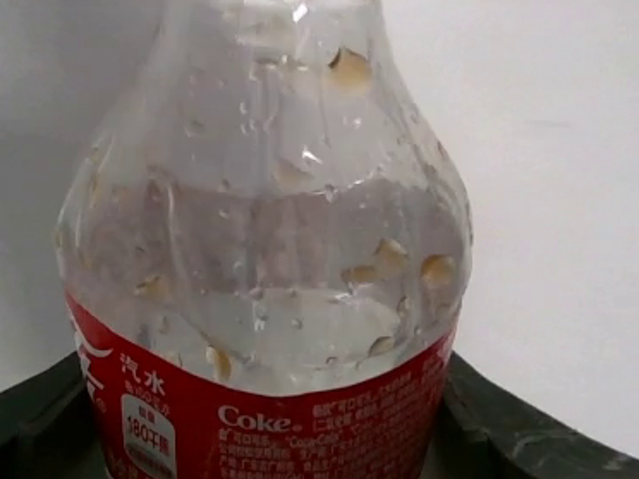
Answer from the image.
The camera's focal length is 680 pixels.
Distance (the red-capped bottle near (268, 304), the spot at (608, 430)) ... 0.25 meters
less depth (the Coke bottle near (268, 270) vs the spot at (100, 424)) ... the Coke bottle near (268, 270)
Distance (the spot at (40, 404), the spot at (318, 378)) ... 0.04 meters
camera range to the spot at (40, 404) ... 0.09 meters
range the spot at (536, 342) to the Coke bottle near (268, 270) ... 0.18 meters
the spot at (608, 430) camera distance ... 0.28 meters
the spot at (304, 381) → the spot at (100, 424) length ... 0.04 meters
